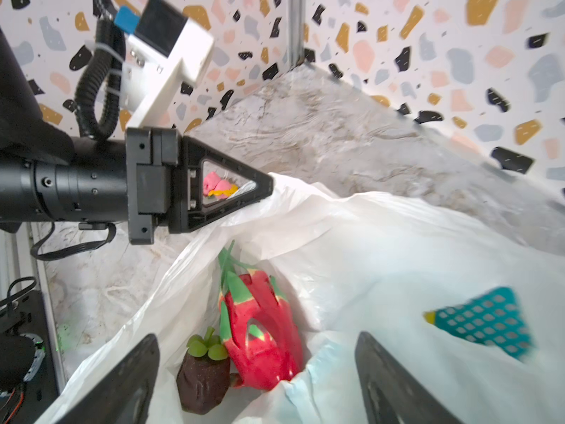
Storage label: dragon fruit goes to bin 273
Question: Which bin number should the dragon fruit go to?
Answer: Bin 273

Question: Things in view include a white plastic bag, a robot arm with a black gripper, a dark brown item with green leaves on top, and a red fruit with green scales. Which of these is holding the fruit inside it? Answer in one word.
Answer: Bag

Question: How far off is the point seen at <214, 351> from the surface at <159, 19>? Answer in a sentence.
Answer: The segment joining the surface at <159, 19> and the point seen at <214, 351> has a length of 10.7 inches.

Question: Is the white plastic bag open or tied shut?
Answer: Open

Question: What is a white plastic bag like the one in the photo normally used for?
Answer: Carrying items

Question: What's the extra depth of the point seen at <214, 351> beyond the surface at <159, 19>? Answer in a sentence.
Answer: The camera's distance to the point seen at <214, 351> is greater than its distance to the surface at <159, 19> by 4.1 inches.

